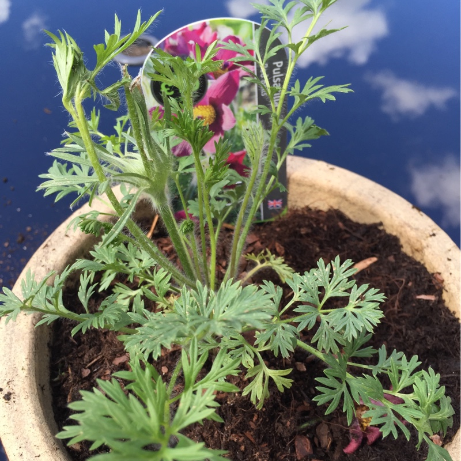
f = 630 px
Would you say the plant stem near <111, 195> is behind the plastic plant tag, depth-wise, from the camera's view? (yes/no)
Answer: No.
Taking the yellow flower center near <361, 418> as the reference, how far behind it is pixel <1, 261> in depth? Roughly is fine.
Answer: 0.14 m.
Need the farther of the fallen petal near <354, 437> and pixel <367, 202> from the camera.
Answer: Pixel <367, 202>.
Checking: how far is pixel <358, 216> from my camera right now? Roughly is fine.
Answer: 0.40 m.
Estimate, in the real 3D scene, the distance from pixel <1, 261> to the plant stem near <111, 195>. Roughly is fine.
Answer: 0.22 m.
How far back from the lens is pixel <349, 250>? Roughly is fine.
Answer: 0.39 m.
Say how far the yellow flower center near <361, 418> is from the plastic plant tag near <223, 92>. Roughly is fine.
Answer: 0.19 m.
